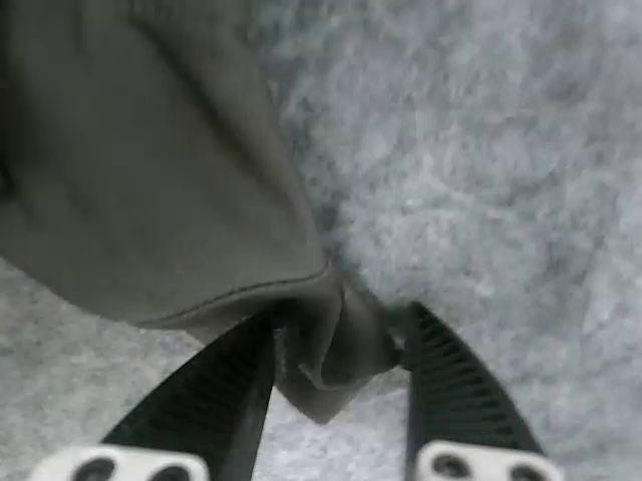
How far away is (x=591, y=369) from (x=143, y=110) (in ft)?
0.45

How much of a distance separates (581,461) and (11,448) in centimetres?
18.0

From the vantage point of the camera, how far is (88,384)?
13.0cm

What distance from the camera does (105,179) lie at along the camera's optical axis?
0.346 feet

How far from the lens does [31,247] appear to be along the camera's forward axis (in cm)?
11.1

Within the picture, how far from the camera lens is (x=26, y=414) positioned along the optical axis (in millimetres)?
134

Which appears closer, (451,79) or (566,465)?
(451,79)

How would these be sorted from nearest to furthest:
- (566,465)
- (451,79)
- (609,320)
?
1. (451,79)
2. (609,320)
3. (566,465)

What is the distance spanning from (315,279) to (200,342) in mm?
37

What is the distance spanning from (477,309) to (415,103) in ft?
0.19

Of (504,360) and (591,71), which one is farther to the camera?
(504,360)

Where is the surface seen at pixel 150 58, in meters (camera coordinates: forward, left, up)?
(0.097, 0.038, 0.039)

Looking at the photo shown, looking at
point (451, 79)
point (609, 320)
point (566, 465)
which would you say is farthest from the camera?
point (566, 465)

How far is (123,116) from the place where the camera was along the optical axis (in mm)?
100

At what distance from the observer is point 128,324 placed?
12.1cm

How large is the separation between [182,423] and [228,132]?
61mm

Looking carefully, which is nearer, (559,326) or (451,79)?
(451,79)

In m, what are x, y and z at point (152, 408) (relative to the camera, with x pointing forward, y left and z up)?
(0.084, 0.033, -0.031)

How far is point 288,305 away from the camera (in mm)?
119

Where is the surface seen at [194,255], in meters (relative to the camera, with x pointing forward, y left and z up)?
(0.112, 0.034, -0.004)

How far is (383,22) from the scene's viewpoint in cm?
9.7

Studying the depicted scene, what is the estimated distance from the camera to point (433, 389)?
0.09 metres

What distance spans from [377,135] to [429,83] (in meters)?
0.02
